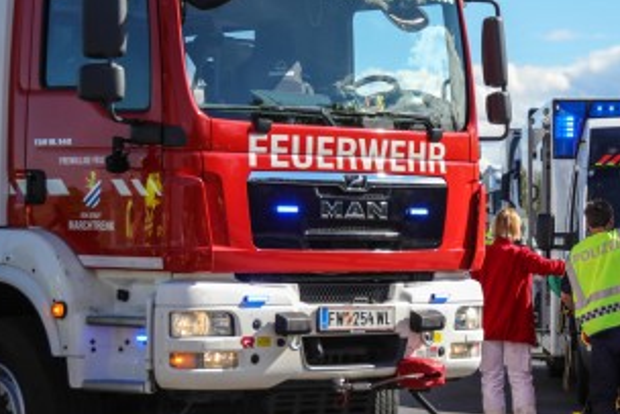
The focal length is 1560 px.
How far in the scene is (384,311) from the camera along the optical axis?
940 cm

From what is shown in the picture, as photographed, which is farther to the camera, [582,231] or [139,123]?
[582,231]

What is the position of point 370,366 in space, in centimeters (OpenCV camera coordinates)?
(36, 96, 937)

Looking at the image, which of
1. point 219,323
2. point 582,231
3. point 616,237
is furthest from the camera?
point 582,231

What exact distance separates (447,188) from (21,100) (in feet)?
8.77

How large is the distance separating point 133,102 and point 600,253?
3797 millimetres

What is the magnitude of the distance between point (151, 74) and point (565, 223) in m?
8.37

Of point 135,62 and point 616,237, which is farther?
point 616,237

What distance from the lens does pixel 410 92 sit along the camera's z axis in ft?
32.2

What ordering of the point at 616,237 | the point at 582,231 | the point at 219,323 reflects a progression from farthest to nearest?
the point at 582,231, the point at 616,237, the point at 219,323

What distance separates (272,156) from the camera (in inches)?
354

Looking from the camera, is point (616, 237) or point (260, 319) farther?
point (616, 237)

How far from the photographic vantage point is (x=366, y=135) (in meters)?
9.35

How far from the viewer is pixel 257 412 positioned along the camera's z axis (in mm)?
9106

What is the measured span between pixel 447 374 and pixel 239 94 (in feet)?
7.22

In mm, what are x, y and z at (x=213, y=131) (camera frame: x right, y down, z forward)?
(-542, -423, 8804)

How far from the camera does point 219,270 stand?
8819mm

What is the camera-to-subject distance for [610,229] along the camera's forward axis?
11.2m

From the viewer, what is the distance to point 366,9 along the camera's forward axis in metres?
9.78

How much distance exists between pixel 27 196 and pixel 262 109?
1.57 meters

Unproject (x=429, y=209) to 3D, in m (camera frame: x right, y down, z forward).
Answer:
(0.75, 0.01, 9.73)

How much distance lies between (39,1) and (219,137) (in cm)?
156

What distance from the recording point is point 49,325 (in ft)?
29.8
